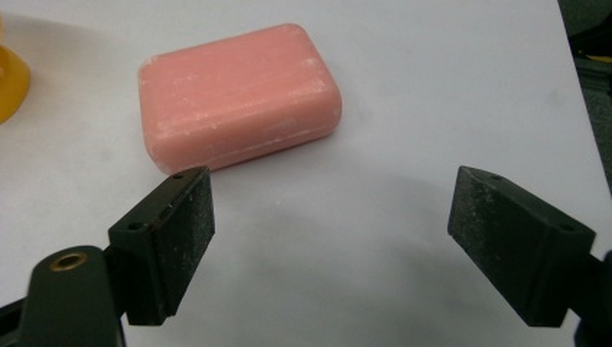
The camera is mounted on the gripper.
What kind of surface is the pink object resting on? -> A white tabletop
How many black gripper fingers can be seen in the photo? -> Two
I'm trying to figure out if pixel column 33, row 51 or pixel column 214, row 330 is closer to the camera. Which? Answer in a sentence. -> For pixel column 33, row 51 versus pixel column 214, row 330, closer to the camera is pixel column 214, row 330.
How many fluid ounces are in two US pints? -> 32 fluid ounces
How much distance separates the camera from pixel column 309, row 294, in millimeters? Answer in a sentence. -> The camera sees pixel column 309, row 294 at a depth of 111 millimetres.
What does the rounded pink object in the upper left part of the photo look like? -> A bar of soap
